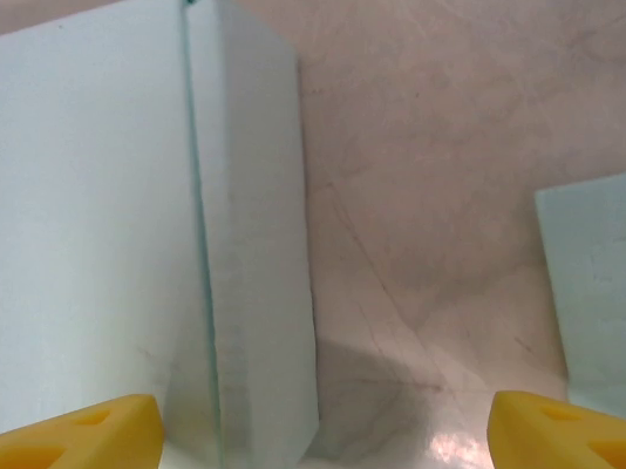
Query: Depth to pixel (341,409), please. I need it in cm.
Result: I'd estimate 12.5 centimetres.
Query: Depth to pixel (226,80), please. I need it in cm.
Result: I'd estimate 8.6 centimetres.
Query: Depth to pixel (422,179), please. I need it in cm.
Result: I'd estimate 11.0 centimetres.
